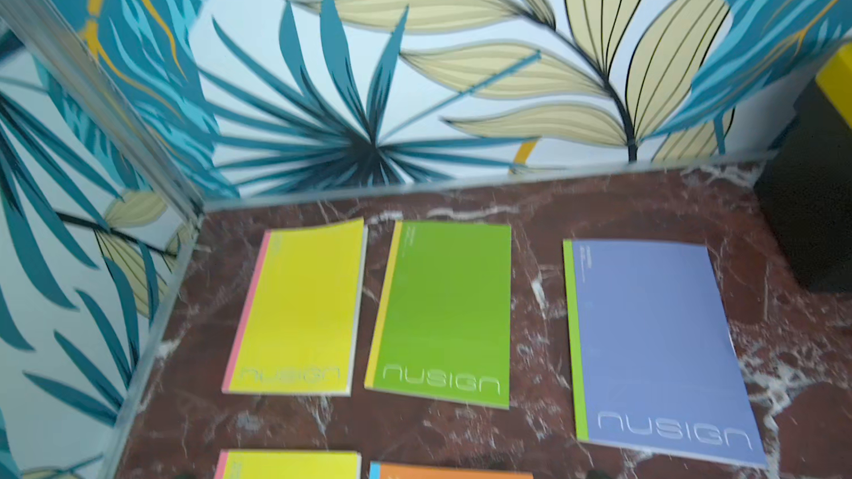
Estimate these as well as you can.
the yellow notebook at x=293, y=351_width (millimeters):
148
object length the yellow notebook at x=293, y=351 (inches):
8
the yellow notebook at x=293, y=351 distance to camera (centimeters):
44
